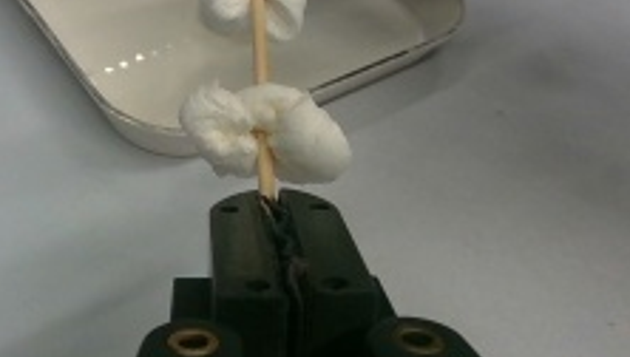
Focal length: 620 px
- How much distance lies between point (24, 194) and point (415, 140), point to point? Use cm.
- About 13.1 cm
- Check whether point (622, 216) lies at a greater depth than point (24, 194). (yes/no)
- Yes
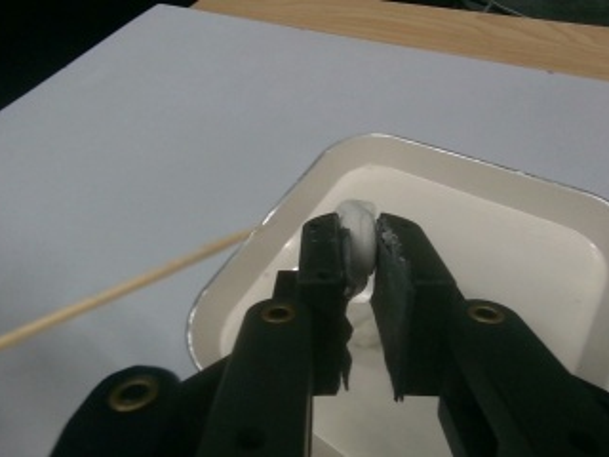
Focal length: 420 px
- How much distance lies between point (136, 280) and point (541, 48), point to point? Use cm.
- About 32.3 cm
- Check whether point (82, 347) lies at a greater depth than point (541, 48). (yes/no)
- No
